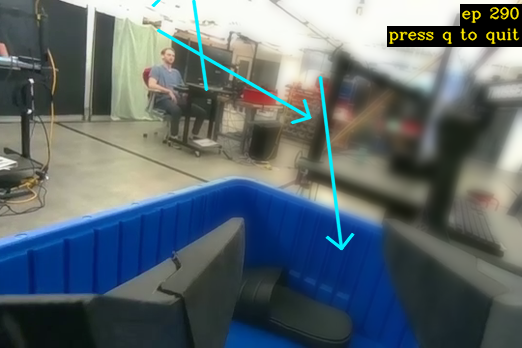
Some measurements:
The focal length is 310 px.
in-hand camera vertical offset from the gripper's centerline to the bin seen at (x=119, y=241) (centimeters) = 14.5 down
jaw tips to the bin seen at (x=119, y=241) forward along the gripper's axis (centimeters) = 22.8
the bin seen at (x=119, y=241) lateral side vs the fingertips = left
